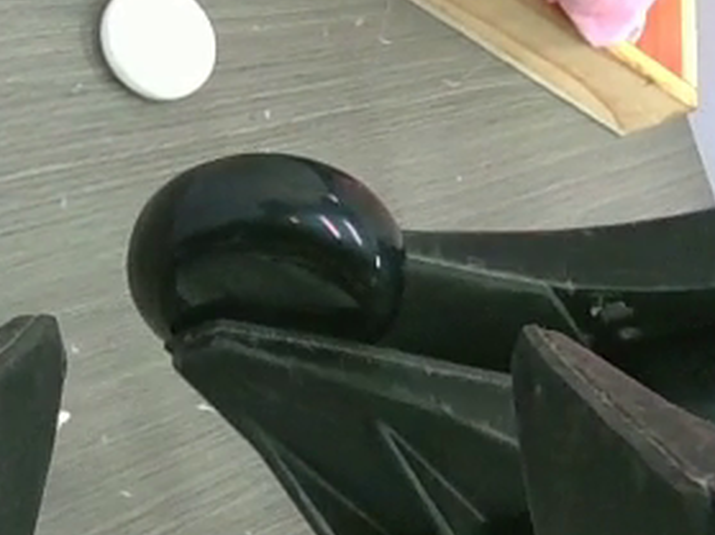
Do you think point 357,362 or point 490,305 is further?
point 490,305

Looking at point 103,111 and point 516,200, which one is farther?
point 516,200

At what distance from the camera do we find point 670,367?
21.0 cm

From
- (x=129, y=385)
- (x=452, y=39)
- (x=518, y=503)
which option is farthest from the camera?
(x=452, y=39)

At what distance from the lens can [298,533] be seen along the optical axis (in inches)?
16.32

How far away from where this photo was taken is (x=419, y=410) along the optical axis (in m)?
0.18

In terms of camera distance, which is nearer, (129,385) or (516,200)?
(129,385)

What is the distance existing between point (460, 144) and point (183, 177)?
38.0 cm

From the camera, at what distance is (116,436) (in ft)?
1.21

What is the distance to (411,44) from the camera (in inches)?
20.79

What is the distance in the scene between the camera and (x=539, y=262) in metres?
0.20

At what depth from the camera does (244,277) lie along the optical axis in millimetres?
166

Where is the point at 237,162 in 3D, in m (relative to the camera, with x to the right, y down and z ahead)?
(-0.020, -0.018, 0.168)

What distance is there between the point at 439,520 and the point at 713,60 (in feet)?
2.02

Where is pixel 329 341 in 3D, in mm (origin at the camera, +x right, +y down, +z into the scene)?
(-5, 13, 177)

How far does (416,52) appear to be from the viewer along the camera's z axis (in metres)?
0.53

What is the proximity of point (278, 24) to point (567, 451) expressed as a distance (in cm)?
37.3

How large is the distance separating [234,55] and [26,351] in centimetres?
33.3

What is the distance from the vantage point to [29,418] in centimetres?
13.2

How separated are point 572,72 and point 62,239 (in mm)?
334

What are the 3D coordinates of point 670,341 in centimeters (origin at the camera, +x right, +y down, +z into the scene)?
(6.4, 1.5, 21.2)

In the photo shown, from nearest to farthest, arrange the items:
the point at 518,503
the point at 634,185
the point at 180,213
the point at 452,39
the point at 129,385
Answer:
1. the point at 180,213
2. the point at 518,503
3. the point at 129,385
4. the point at 452,39
5. the point at 634,185

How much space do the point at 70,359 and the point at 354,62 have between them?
21.7 centimetres
